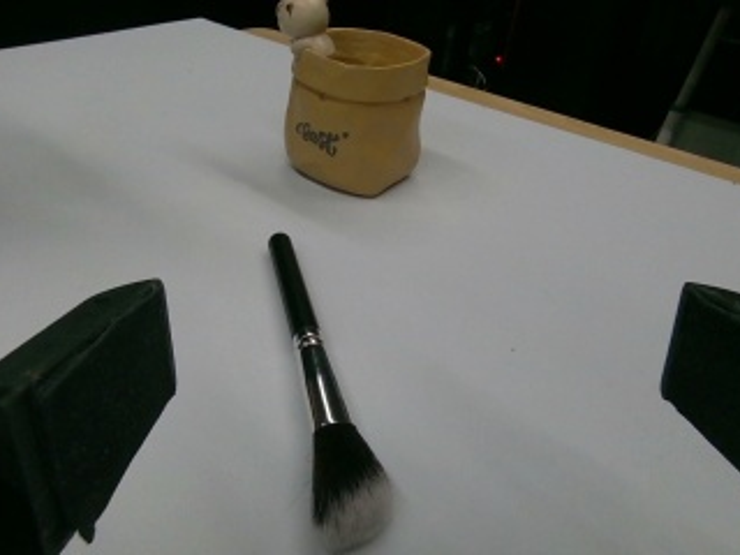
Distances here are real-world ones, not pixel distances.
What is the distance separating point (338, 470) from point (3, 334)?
15.1 centimetres

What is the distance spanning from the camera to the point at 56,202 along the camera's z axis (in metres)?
0.275

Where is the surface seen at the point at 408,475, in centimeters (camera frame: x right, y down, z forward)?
(1.2, 6.4, 16.3)

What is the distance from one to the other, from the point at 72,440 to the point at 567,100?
177.7 centimetres

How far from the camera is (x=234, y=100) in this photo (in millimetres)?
415

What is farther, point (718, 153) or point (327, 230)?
point (718, 153)

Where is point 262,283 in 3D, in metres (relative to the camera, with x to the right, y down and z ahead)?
(-0.050, 0.003, 0.233)

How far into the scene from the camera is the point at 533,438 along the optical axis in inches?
6.96

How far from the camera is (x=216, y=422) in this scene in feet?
0.570

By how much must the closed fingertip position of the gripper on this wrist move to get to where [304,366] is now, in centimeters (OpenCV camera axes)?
(-3.3, 2.6, 7.4)

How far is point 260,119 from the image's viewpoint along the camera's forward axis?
38.9 centimetres

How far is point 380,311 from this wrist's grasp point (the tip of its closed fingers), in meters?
0.111

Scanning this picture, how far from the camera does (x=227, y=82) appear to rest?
451 mm

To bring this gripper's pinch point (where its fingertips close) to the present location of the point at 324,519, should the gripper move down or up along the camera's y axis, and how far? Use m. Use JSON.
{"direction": "down", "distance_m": 0.059}

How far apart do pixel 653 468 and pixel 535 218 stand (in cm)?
16.1

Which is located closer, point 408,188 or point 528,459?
point 528,459

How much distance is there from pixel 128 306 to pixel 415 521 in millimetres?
115

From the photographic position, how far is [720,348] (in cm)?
7.8

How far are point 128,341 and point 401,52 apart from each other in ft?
0.902

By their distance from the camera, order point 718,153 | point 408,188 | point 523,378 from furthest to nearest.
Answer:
1. point 718,153
2. point 408,188
3. point 523,378

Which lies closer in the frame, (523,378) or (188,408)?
(188,408)

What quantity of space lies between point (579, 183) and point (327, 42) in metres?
0.188

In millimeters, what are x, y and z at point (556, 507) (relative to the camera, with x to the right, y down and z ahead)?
(58, 72, 157)

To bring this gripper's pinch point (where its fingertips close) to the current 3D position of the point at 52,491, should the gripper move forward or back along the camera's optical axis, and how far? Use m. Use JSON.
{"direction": "back", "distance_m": 0.054}

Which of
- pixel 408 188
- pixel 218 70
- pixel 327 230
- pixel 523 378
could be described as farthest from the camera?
pixel 218 70

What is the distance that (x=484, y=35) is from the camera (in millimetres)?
1861

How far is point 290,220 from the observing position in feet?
0.906
